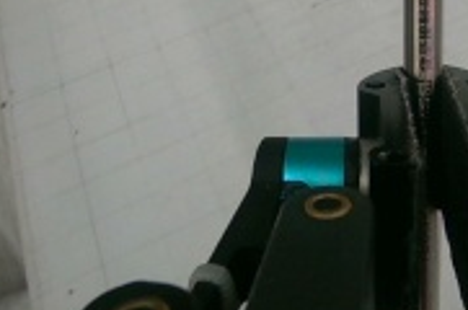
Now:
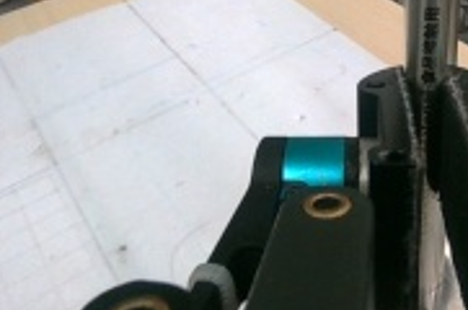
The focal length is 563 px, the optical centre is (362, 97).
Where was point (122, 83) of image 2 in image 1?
out of view
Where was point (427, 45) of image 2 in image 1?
moved
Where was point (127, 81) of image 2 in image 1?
out of view
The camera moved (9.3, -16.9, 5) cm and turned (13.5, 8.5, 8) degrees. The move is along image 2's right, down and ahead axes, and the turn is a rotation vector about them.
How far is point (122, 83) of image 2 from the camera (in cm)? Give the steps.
Match in image 1: out of view, so can't triangulate
Depth ≈ 48.1 cm
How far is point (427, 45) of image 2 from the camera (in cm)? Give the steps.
Match in image 1: it moved, so can't triangulate
Depth ≈ 10.4 cm
